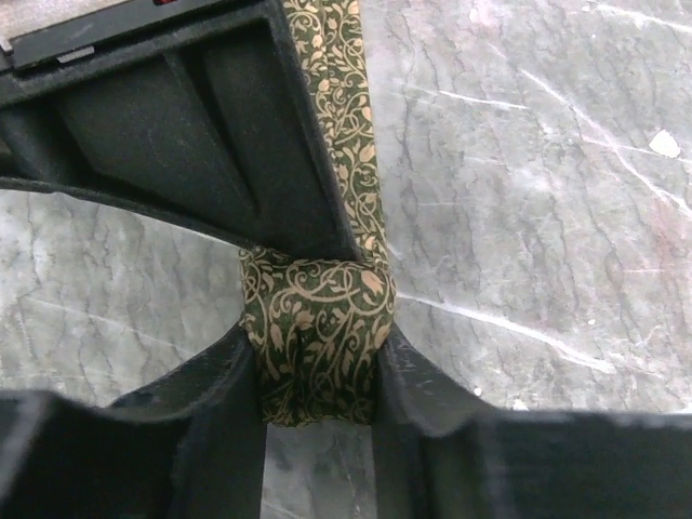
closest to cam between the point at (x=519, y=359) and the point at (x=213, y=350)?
the point at (x=213, y=350)

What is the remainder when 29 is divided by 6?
The remainder is 5.

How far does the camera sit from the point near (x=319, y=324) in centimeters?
11.7 cm

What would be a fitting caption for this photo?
A gripper holds a strip of floral-patterned material over a marbled grey surface.

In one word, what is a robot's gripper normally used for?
Grasping

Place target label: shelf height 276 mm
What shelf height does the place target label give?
276 mm

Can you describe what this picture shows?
Two dark gripper fingers pinch a dark green strip with a cream leafy vine pattern, beside a black plastic object on a grey, white-veined surface.

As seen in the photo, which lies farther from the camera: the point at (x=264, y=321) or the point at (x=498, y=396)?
the point at (x=498, y=396)

